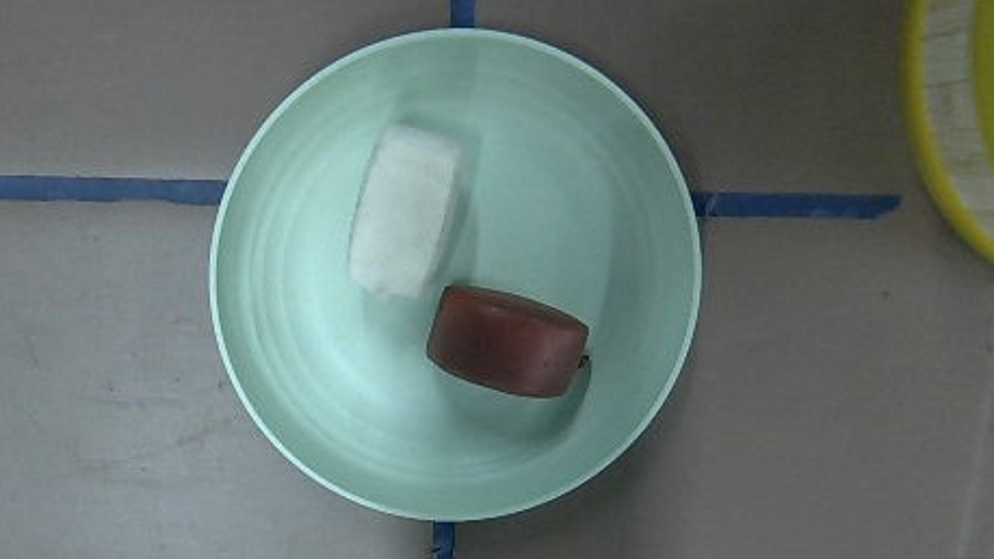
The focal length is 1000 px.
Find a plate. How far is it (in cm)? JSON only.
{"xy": [577, 215], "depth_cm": 42.1}
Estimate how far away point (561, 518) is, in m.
0.46
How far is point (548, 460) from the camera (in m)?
0.44
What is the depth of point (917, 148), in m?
0.41
